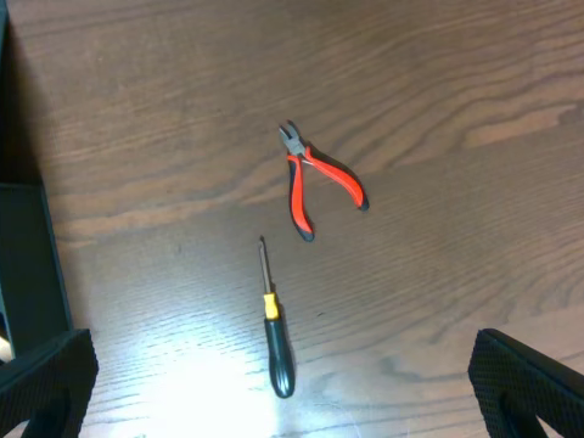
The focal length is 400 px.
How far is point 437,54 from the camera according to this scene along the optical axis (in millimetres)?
381

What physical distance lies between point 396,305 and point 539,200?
0.581ft

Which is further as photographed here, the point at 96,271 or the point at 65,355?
the point at 96,271

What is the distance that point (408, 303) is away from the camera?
0.391m

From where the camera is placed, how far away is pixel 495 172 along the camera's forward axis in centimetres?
39.1

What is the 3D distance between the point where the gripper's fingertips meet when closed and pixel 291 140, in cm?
29.1

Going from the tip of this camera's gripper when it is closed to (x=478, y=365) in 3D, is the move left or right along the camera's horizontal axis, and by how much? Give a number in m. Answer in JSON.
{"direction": "right", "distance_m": 0.046}

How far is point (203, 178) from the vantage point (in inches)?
14.57

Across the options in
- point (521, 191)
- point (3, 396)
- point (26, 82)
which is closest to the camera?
point (3, 396)

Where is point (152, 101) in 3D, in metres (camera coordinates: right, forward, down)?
(-0.130, 0.363, -0.110)

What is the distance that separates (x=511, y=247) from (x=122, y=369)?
398 millimetres

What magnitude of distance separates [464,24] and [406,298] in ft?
0.887

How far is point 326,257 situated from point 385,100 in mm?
160

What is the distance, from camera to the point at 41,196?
35.4 centimetres

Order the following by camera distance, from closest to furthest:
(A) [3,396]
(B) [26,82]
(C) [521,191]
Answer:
(A) [3,396], (B) [26,82], (C) [521,191]

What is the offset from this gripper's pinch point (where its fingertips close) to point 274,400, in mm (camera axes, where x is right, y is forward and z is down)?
(-14, 290, 143)

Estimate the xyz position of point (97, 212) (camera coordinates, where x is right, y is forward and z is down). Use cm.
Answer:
(-18.2, 36.4, -0.6)

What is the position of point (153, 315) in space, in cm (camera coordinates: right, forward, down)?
(-13.2, 37.3, 9.2)

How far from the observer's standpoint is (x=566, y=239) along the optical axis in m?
0.400

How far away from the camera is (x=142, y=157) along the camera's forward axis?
1.198 ft

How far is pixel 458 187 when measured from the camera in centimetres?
38.9

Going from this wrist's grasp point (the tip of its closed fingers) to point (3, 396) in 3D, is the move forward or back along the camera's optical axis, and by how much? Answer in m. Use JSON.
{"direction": "back", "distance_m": 0.032}

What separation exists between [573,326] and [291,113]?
1.164 ft

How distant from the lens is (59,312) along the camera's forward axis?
13.81 inches

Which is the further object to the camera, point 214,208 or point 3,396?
point 214,208

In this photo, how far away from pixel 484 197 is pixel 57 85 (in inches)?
16.54
